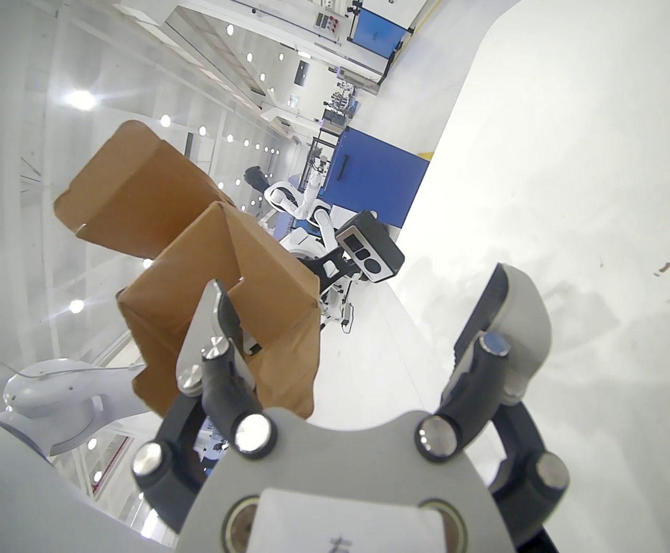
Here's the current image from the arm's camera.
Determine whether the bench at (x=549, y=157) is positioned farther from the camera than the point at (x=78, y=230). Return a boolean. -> True
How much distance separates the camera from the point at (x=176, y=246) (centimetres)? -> 13.7 cm.
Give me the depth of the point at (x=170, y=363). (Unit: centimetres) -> 14.4 cm.
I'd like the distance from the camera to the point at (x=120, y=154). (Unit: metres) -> 0.134 m.
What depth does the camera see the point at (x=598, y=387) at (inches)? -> 7.1 in.
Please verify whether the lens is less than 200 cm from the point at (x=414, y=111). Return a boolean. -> False
